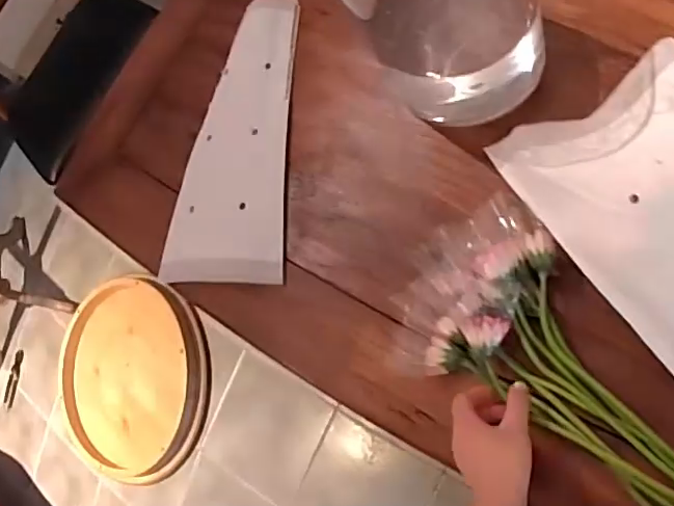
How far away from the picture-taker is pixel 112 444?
1.815m

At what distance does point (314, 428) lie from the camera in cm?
151.3

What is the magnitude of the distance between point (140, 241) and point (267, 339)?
25.1 centimetres

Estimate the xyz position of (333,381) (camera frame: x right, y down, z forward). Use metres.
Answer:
(-0.007, 0.139, 0.700)

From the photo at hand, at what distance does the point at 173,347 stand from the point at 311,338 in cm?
107.6

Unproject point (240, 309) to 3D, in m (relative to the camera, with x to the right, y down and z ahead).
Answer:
(-0.119, 0.066, 0.773)

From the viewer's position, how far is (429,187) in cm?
71.5

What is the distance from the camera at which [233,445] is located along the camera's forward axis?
1.618m

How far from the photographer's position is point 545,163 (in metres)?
0.589

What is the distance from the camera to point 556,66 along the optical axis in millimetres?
680

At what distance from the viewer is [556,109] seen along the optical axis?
67.1cm

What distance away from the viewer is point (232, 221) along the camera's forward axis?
786 millimetres

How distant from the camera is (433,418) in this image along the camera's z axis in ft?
2.068

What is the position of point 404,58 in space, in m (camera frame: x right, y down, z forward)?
(0.067, -0.223, 0.714)
